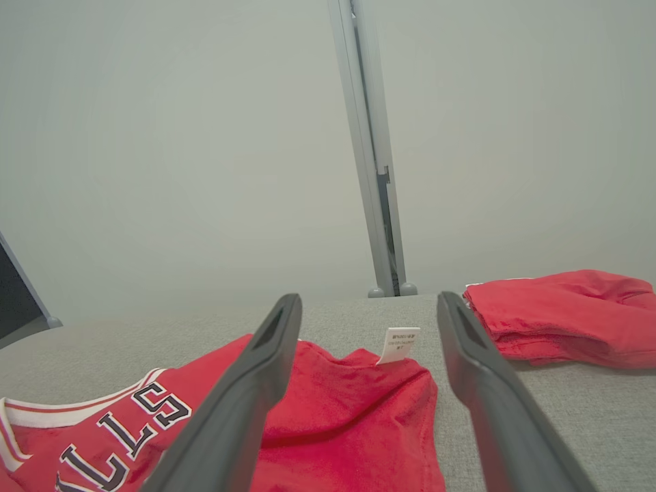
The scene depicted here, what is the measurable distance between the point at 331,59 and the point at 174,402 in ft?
1.948

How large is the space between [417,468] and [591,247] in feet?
2.201

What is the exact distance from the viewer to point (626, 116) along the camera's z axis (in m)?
0.536

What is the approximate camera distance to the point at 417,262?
729 millimetres

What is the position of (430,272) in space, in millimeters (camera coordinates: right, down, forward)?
(227, 61, 731)

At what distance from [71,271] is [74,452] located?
2.817 ft

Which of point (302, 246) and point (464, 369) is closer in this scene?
point (464, 369)

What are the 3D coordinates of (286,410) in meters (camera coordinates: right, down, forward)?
(-0.031, 0.119, 0.238)

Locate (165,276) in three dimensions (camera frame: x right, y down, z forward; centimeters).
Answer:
(-40.8, 7.9, 88.2)

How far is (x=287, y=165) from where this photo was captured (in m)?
0.711

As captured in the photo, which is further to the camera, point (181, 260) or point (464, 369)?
point (181, 260)

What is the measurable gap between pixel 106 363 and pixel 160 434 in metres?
0.232

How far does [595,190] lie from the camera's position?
0.587m

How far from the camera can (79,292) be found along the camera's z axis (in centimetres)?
96.8

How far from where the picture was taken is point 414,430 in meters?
0.199

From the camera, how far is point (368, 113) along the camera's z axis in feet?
2.144

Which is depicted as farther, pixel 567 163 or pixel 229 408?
pixel 567 163

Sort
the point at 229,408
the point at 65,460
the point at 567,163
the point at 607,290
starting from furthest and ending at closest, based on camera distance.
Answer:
the point at 567,163
the point at 607,290
the point at 65,460
the point at 229,408

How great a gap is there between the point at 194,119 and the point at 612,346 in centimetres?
76.6

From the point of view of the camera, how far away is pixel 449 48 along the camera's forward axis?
1.893 ft

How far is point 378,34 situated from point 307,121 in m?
0.193

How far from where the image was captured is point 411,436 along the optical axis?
0.631 feet

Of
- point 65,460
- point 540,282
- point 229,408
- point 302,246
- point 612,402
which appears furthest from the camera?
point 302,246
